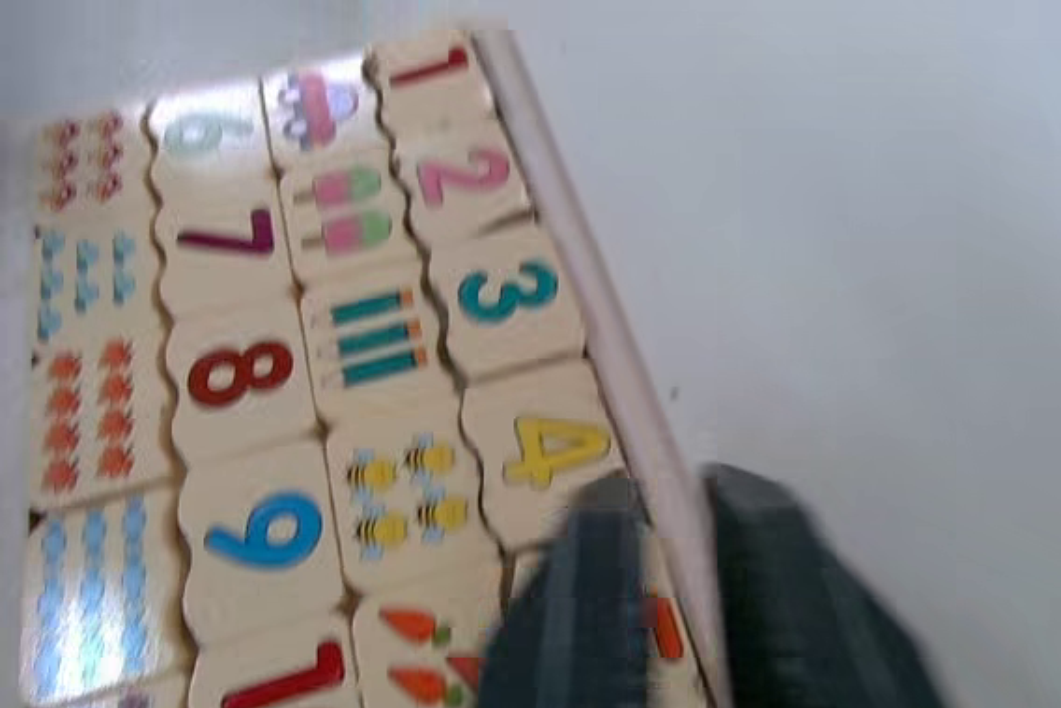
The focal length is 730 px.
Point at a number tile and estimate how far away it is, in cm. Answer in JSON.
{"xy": [254, 512], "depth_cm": 13.5}
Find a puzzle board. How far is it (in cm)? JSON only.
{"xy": [333, 374], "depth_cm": 14.7}
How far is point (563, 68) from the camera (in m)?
0.185
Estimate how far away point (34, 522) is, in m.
0.137
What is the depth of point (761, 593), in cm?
7.3
